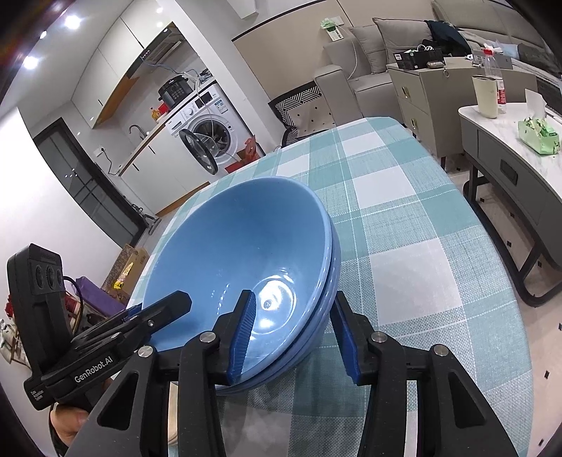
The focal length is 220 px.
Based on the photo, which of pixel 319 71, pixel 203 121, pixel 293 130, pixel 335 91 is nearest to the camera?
pixel 335 91

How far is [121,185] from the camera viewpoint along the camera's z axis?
6.592ft

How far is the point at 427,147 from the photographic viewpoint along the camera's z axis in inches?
29.71

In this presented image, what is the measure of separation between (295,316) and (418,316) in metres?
0.10

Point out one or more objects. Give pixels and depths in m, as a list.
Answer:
- tablecloth (404, 229): 0.206 m

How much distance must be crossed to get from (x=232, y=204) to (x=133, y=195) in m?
2.85

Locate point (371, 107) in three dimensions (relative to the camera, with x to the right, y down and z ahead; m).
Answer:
(0.499, -0.837, 1.072)

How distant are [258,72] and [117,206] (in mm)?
2203

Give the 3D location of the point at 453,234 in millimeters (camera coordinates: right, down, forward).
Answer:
(162, -9, 170)

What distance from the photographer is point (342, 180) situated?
0.31 metres

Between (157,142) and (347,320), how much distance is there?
229.9cm

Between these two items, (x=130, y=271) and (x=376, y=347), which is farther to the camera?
(x=130, y=271)

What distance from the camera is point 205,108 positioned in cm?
133.7

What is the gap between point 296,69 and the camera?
149.0 centimetres

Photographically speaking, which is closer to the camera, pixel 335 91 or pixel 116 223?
pixel 335 91

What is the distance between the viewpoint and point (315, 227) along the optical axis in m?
0.15

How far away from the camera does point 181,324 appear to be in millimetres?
162

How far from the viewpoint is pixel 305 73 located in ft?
4.97
